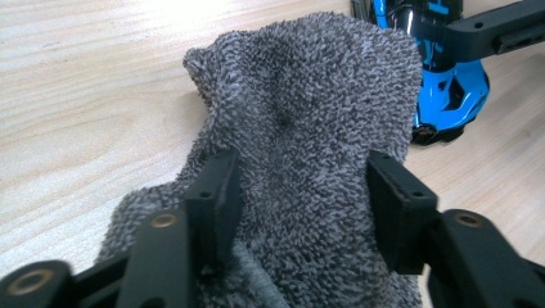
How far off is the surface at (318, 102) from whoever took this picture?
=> around 9.2 centimetres
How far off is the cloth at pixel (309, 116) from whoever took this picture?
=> around 9.2 centimetres
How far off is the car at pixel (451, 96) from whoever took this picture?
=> around 14.2 centimetres
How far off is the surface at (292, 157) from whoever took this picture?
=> around 9.1 centimetres
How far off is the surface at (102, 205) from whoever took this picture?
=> around 10.5 centimetres
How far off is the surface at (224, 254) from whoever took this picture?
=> around 7.3 centimetres
